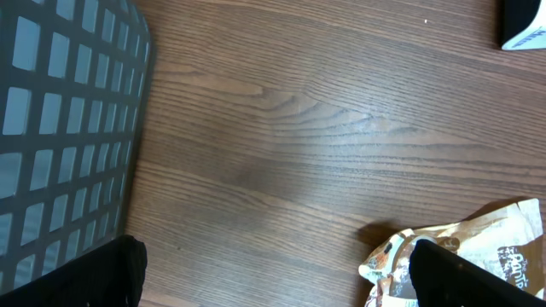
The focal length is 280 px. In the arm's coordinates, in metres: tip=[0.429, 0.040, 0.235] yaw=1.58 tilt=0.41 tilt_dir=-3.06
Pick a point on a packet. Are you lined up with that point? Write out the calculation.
Packet: pixel (496, 240)
Spot straight below the gripper: (278, 172)
Error right in the image: about 0.240 m
Error up in the image: about -0.067 m
Image right, in the arm's axes = (cos(yaw), sin(yaw)) = (cos(1.58), sin(1.58)) = (-0.009, 1.000)
Image up, in the arm's axes = (-sin(yaw), cos(yaw)) = (-1.000, -0.009)
Move = error right * image right + error up * image up = 0.240 * (-0.009, 1.000) + (-0.067) * (-1.000, -0.009) = (0.065, 0.241) m
New position = tip + move = (0.429, 0.040) + (0.065, 0.241) = (0.494, 0.281) m
Length of the move = sqrt(0.065^2 + 0.241^2) = 0.250 m
Lined up (within 0.02 m)? 0.250 >= 0.02, so no
